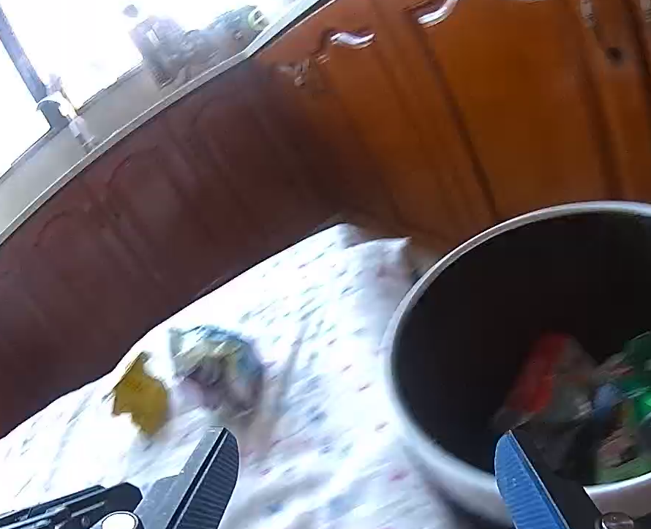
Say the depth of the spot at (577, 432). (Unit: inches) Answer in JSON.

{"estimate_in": 9.0}

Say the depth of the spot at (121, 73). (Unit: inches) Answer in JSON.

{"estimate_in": 69.6}

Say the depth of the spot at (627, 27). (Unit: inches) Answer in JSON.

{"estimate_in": 13.1}

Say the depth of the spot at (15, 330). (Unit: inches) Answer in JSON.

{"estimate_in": 54.3}

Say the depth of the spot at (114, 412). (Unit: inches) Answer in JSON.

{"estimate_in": 14.1}

